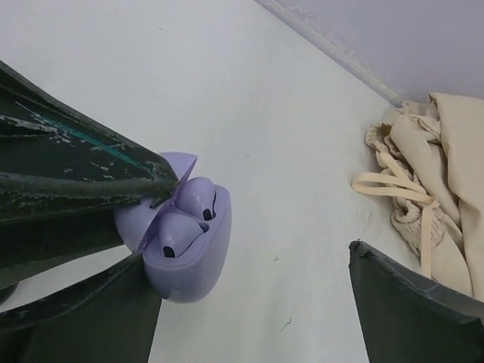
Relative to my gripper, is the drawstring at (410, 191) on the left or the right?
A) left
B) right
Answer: B
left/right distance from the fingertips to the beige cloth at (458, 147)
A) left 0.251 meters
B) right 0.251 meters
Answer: B
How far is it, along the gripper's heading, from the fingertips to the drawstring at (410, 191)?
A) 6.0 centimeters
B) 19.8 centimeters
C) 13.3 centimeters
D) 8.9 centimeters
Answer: B
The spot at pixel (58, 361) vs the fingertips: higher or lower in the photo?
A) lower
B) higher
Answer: A
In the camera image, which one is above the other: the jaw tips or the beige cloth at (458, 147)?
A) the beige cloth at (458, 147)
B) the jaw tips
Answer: A
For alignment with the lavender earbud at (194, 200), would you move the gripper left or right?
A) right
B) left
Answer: B
